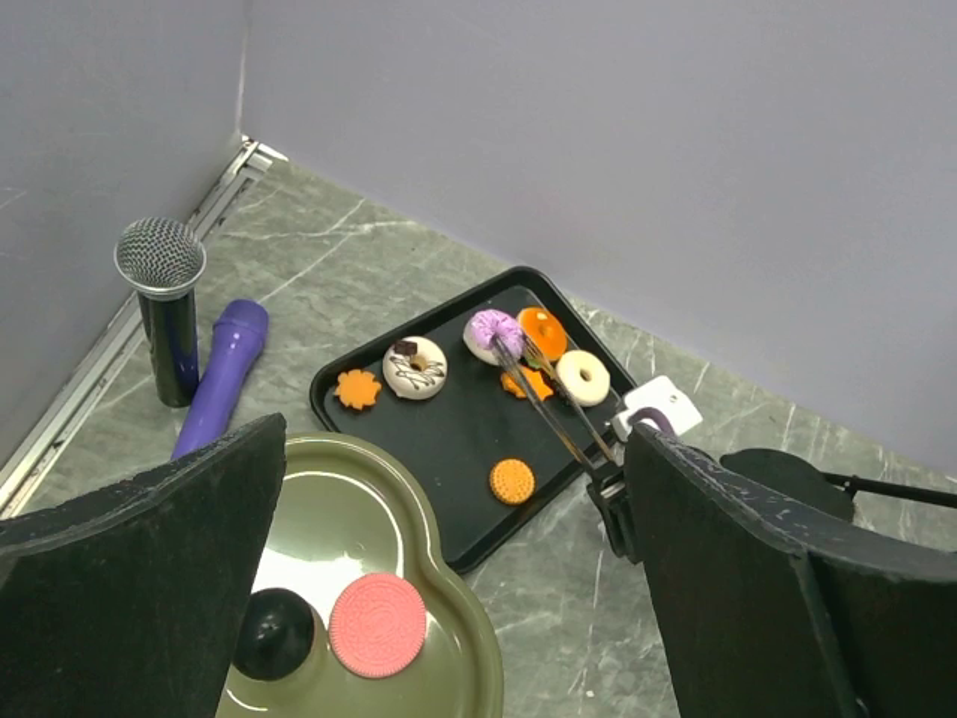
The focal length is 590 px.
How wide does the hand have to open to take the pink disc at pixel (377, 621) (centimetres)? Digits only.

4.4

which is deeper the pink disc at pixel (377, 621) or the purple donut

purple donut

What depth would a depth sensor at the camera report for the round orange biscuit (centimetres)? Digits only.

60.7

